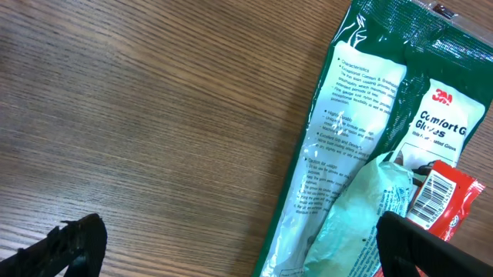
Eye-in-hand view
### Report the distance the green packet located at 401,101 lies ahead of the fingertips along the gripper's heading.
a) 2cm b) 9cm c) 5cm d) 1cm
b) 9cm

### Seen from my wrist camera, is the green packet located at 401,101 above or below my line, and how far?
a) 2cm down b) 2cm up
b) 2cm up

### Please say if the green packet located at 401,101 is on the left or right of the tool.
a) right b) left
a) right

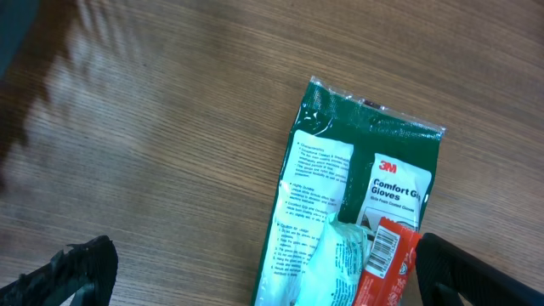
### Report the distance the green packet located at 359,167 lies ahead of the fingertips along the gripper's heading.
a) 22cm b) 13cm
b) 13cm

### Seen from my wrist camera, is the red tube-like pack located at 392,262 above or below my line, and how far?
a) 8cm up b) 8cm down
b) 8cm down

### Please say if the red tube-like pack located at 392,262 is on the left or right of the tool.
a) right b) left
a) right

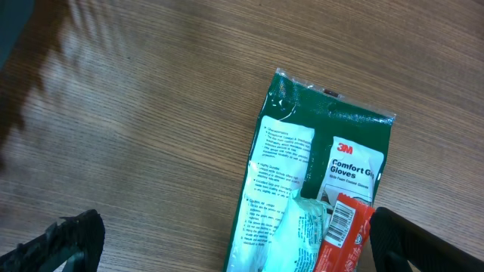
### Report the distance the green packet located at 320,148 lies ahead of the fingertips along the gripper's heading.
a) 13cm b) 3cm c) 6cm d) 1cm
a) 13cm

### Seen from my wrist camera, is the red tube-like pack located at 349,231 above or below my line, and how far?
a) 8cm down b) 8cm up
a) 8cm down

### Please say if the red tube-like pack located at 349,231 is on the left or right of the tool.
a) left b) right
b) right

